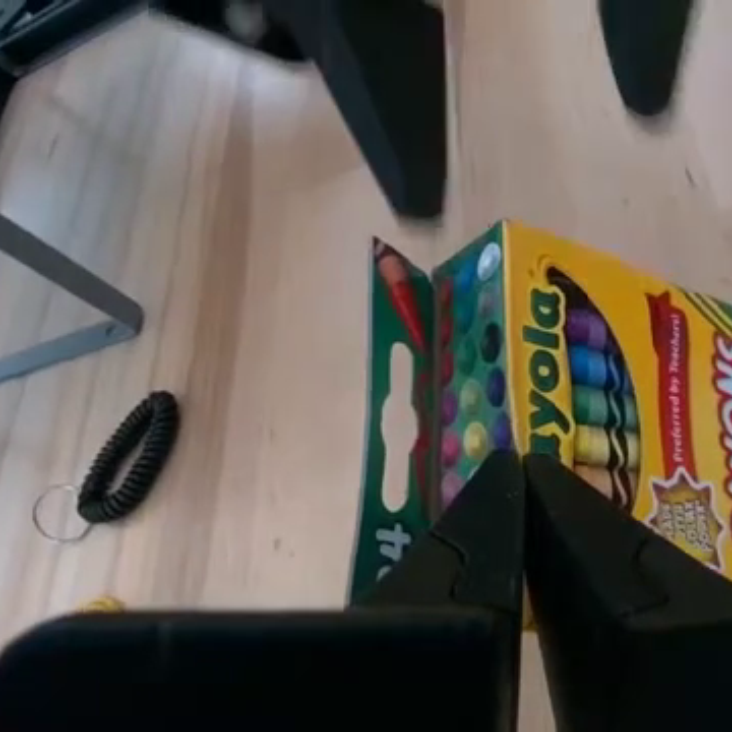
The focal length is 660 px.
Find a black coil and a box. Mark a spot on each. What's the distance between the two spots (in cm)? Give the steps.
Black coil: pixel (147, 428), depth ≈ 29.0 cm
Box: pixel (594, 367), depth ≈ 12.2 cm
Offset across the image ≈ 16.6 cm
Depth offset = 29.0 - 12.2 = 16.8 cm
Distance = sqrt(offset across the image^2 + depth offset^2) = sqrt(16.6^2 + 16.8^2) = 23.6 cm
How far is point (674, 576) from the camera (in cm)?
6.5
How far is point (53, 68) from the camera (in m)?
0.52
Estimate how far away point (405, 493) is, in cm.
12.1
